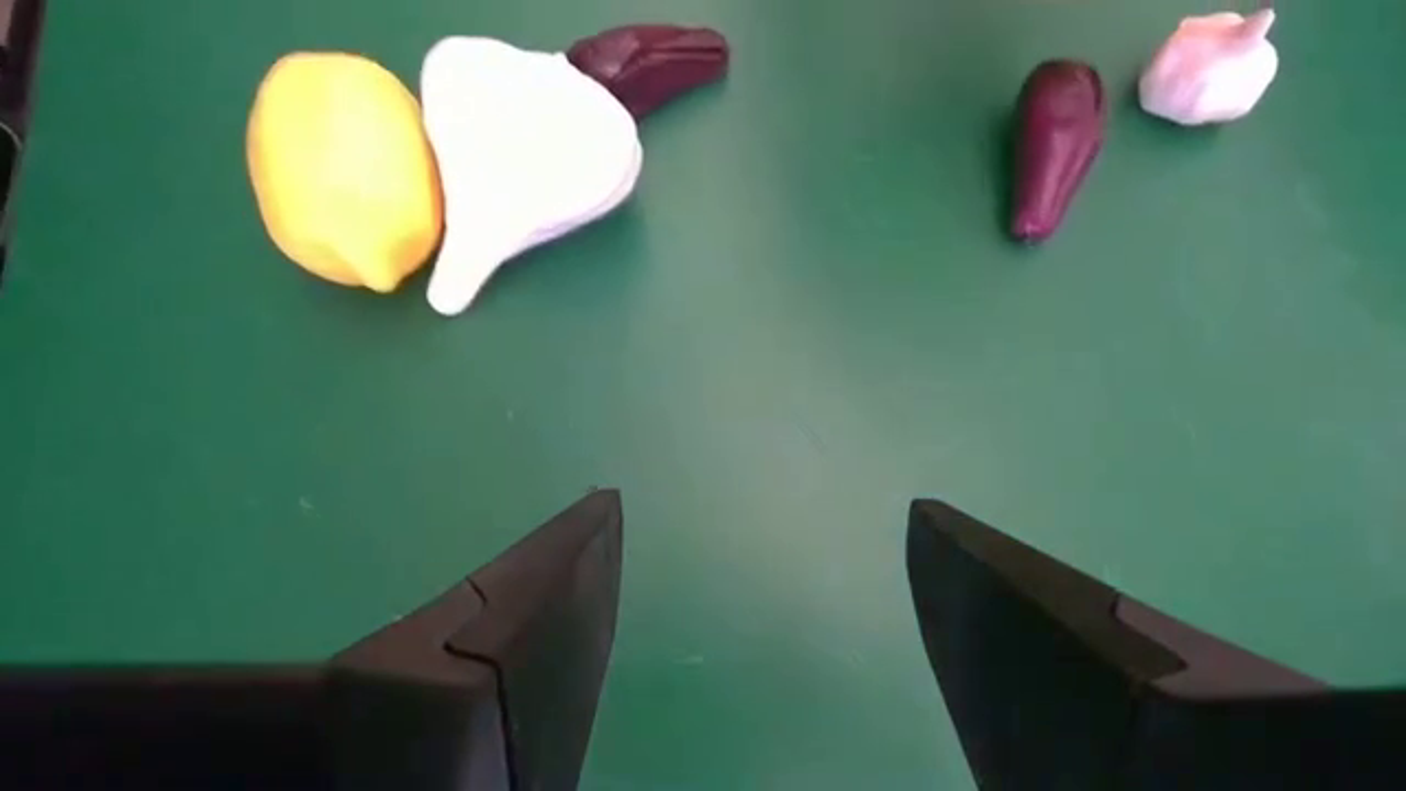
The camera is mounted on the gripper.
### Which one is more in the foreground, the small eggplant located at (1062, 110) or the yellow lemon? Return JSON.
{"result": "yellow lemon"}

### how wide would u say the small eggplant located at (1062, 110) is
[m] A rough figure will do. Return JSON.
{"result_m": 0.02}

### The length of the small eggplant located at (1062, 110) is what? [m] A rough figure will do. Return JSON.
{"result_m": 0.05}

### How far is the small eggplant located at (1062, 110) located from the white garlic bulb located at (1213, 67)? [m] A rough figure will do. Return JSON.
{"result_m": 0.05}

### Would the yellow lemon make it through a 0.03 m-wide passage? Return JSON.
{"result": false}

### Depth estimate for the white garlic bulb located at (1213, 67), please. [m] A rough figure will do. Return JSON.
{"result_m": 0.21}

